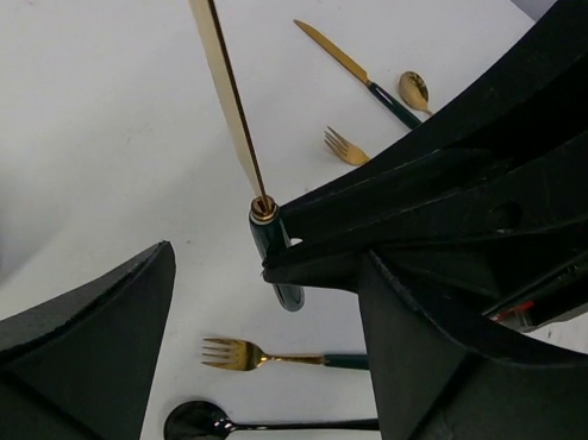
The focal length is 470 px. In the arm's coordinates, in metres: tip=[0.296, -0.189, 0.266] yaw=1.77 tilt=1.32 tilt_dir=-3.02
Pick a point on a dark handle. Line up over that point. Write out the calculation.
Dark handle: at (374, 88)
Where the gripper would land: (262, 254)
Error right in the image ≈ 0.186 m
Error up in the image ≈ 0.293 m
Image right, in the arm's axes = (cos(yaw), sin(yaw)) = (cos(1.77), sin(1.77)) = (-0.198, 0.980)
Image up, in the arm's axes = (-sin(yaw), cos(yaw)) = (-0.980, -0.198)
Move = error right × image right + error up × image up = 0.186 × (-0.198, 0.980) + 0.293 × (-0.980, -0.198) = (-0.324, 0.124) m
Goal = tip + move = (0.296, -0.189) + (-0.324, 0.124) = (-0.028, -0.065) m
Length of the move = √((-0.324)² + 0.124²) = 0.347 m
Lined up before the move (within 0.02 m)? 0.347 ≥ 0.02, so no
